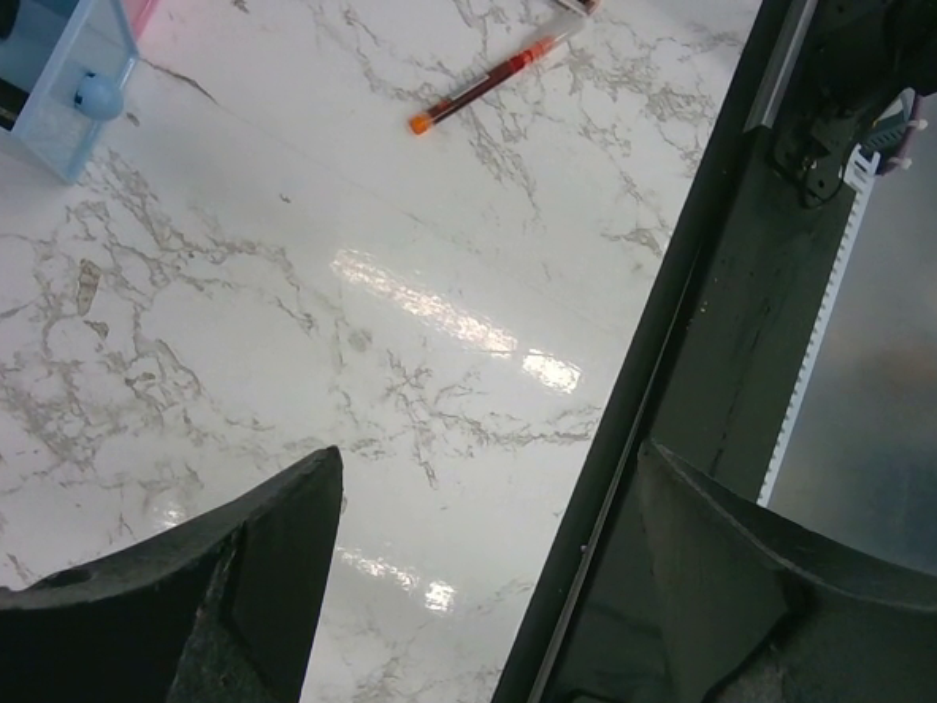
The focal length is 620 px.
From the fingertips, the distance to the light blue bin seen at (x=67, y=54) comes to 22.8cm.
